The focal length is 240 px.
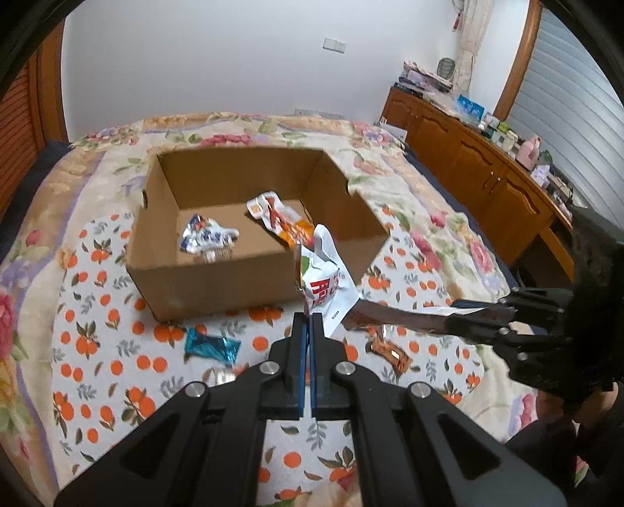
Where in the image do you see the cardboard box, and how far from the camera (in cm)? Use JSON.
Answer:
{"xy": [218, 273], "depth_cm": 22.9}

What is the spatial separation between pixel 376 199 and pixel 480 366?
1.600 ft

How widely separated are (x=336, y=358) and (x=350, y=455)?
241 mm

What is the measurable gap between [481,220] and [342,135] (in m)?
0.941

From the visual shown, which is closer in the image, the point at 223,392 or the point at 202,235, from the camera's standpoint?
the point at 223,392

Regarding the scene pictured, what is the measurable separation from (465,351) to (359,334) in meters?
0.222

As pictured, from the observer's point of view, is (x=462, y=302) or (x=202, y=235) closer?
(x=462, y=302)

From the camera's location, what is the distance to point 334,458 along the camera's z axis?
0.212 m

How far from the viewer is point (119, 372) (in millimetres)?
207

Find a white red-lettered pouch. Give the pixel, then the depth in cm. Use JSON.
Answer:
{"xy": [326, 287], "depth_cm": 14.3}

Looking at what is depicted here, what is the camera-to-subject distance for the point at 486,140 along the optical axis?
101.1cm

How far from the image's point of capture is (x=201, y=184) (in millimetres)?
386

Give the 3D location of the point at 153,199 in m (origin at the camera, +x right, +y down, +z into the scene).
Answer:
(-0.220, -0.084, 0.278)

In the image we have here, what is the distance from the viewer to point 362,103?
5.408 feet

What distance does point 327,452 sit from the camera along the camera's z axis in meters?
0.216

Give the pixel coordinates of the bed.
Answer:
[98,351]

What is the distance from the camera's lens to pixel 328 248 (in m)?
0.163

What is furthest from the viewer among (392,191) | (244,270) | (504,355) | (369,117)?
(369,117)

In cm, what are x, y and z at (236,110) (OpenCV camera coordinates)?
(-52.1, -105.5, 141.2)

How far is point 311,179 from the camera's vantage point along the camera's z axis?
460 millimetres
